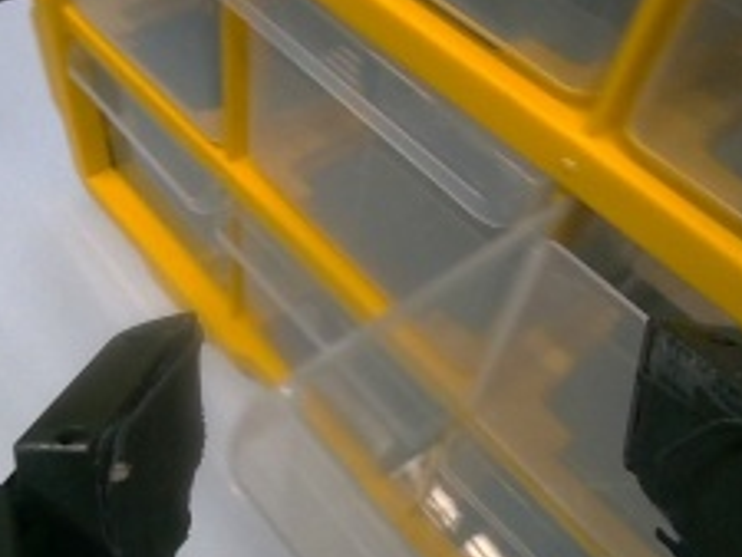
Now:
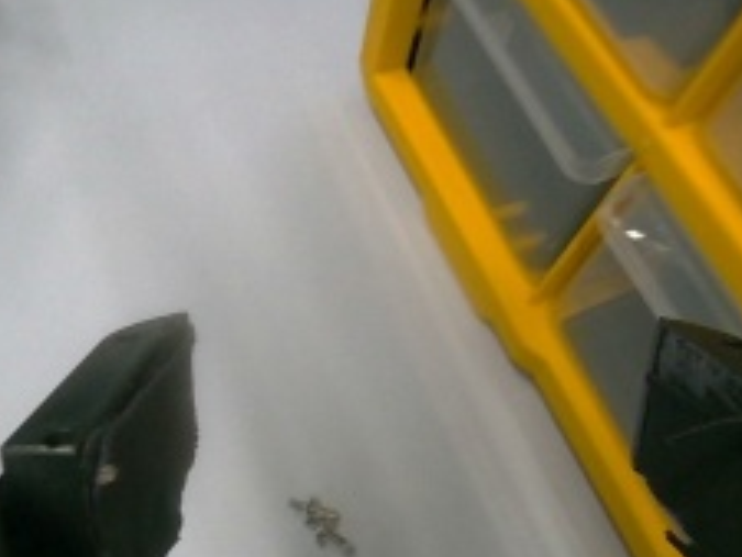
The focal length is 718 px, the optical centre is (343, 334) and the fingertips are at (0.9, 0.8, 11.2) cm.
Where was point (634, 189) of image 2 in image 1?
[233, 209]
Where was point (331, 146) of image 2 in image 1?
[69, 242]
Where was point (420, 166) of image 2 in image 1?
[136, 239]
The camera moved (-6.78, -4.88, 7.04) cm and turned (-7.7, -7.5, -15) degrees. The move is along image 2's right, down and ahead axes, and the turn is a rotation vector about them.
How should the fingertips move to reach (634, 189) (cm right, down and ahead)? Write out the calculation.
In image 1: (233, 209)
Lens distortion: small
With the camera's turn undone = (233, 209) rotated by (7.7, 7.5, 15) degrees = (374, 96)
Disparity in x = 374 − 634 = -260 px
Pixels from centre = 374 − 343 = 31 px
Depth = (focal length × move right − pixels from centre × move ahead) ÷ disparity = (718 × (-6.78) − 31 × 7.04) ÷ (-260) = (-4868.04 − 218.24) ÷ (-260) = -5086.28 ÷ (-260) = 19.6 cm
Right of the camera = (x − centre x) × depth ÷ focal length = (634 − 343) × 19.6 ÷ 718 = 7.9 cm
Down from the camera = (y − centre y) × depth ÷ focal length = (189 − 334) × 19.6 ÷ 718 = -4.0 cm
Offset = (right, down, depth) − fingertips = (7.9, -4.0, 19.6) − (0.9, 0.8, 11.2) = (7.0, -4.8, 8.4) cm
Between the fingers? no
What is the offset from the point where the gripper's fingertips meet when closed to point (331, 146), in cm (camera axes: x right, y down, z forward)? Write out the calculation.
In image 1: (69, 242)
Lens distortion: small
With the camera's turn undone = (69, 242) rotated by (7.7, 7.5, 15) degrees = (209, 92)
Disparity in x = 209 − 331 = -122 px
Pixels from centre = 209 − 343 = -134 px
Depth = (focal length × move right − pixels from centre × move ahead) ÷ disparity = (718 × (-6.78) − (-134) × 7.04) ÷ (-122) = (-4868.04 − (-943.36)) ÷ (-122) = -3924.68 ÷ (-122) = 32.2 cm
Right of the camera = (x − centre x) × depth ÷ focal length = (331 − 343) × 32.2 ÷ 718 = -0.5 cm
Down from the camera = (y − centre y) × depth ÷ focal length = (146 − 334) × 32.2 ÷ 718 = -8.4 cm
Offset = (right, down, depth) − fingertips = (-0.5, -8.4, 32.2) − (0.9, 0.8, 11.2) = (-1.4, -9.2, 21.0) cm
Between the fingers? no
